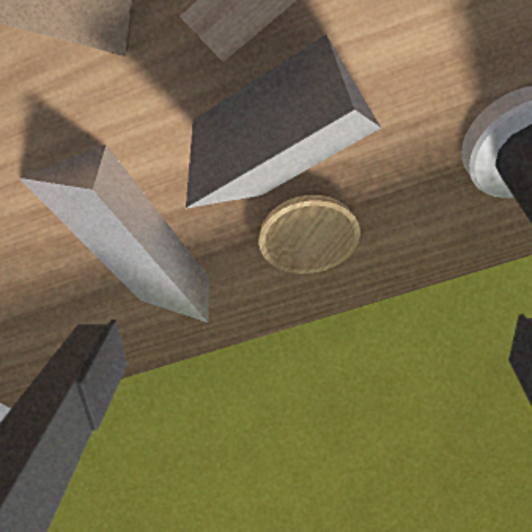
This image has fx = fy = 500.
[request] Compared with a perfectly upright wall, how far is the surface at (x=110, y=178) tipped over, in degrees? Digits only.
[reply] 0
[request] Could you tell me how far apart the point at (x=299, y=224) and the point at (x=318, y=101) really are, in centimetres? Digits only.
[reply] 16.2
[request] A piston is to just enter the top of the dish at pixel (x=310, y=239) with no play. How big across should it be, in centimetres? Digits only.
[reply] 7.3
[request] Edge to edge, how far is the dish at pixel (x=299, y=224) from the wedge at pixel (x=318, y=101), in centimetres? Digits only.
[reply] 1.3
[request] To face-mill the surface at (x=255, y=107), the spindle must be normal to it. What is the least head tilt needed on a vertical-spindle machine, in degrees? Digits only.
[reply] 90
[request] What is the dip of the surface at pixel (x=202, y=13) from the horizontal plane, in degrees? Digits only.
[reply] 0
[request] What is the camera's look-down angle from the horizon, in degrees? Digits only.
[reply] 42
